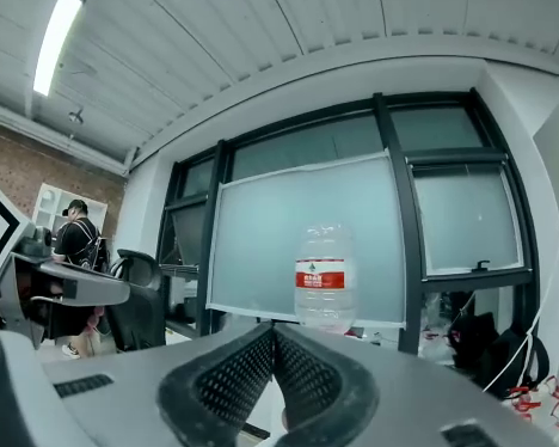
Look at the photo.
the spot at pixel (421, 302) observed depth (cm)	82.5
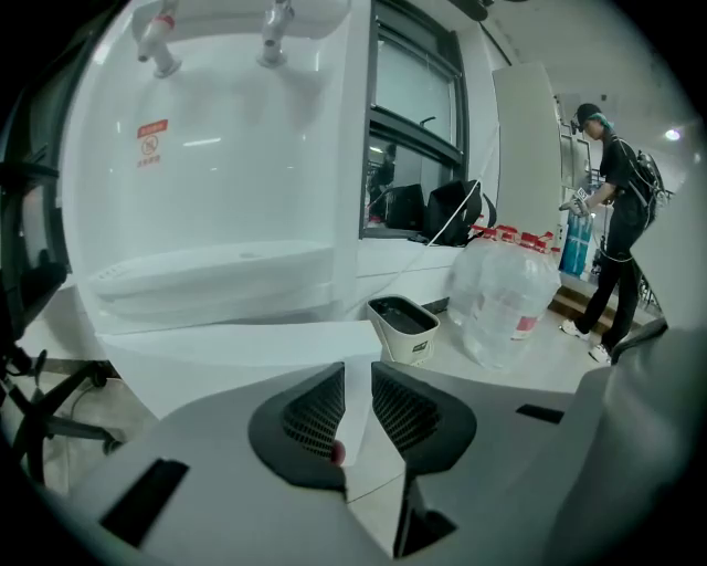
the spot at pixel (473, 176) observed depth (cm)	94.9
